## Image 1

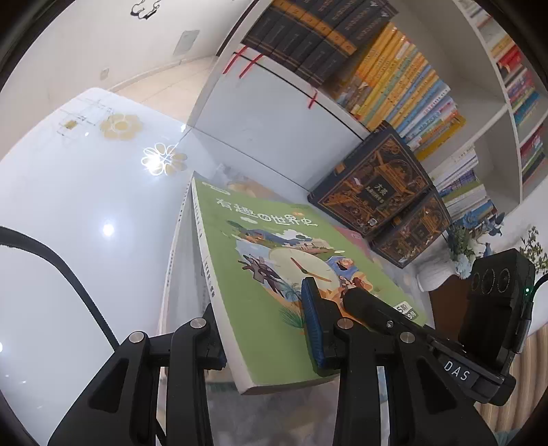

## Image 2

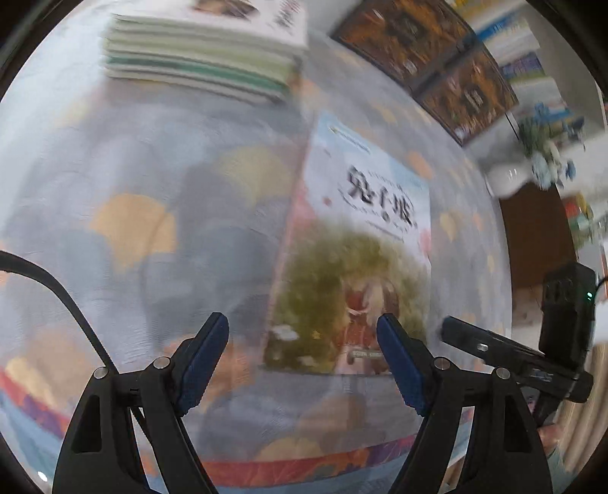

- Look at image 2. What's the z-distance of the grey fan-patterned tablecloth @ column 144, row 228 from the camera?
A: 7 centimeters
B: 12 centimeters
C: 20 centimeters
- B
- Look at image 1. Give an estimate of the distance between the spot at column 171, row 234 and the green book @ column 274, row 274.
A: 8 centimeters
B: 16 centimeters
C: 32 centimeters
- B
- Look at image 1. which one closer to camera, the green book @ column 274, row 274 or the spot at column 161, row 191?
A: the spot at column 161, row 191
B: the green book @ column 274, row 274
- B
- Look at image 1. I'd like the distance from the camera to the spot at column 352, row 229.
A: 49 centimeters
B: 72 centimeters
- A
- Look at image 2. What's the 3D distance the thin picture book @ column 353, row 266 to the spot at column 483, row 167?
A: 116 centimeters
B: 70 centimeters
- B
